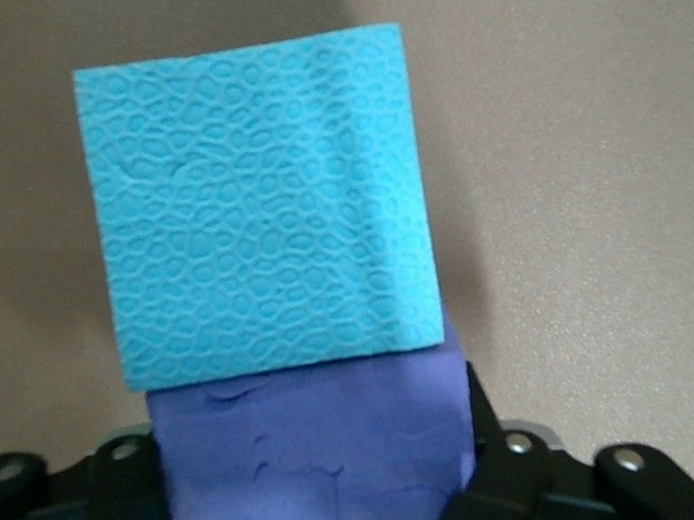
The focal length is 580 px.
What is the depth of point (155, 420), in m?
0.109
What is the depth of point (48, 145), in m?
0.165
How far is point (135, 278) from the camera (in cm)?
10.3
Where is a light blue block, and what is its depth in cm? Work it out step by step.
Pixel: (254, 172)
Opposite edges: (101, 232), (420, 183)
Size in the image = √((420 - 101)² + (232 - 183)²) = 323 px
Real size ≈ 5.7 cm
Depth = focal length × real size / size in the image = 580 × 5.7 / 323 = 10.2 cm
